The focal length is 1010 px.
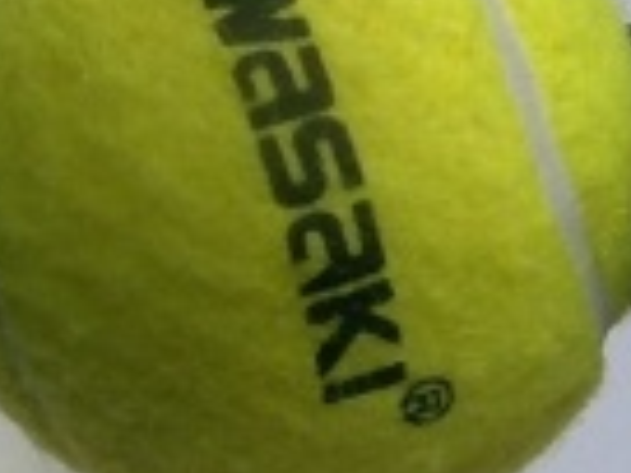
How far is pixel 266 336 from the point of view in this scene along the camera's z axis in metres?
0.061

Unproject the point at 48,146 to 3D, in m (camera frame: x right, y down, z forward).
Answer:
(-0.017, -0.006, 0.062)

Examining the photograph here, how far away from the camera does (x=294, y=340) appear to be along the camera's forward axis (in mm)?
61

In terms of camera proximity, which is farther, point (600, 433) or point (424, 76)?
point (600, 433)

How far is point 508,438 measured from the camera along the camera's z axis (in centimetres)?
7.2

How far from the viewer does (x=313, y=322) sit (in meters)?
0.061

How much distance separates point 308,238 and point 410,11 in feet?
0.051

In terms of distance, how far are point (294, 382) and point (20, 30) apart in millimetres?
29

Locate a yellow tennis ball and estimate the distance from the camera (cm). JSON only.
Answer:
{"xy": [280, 169], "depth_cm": 5.9}

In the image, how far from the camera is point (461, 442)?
0.069 m

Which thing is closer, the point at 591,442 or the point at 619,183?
the point at 619,183

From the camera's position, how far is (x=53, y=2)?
0.208ft

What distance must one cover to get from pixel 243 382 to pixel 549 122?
0.026m

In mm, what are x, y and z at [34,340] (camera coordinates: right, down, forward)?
(-19, 7, 66)

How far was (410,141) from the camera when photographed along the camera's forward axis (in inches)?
2.41

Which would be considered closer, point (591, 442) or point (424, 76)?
point (424, 76)

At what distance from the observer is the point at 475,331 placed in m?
0.065
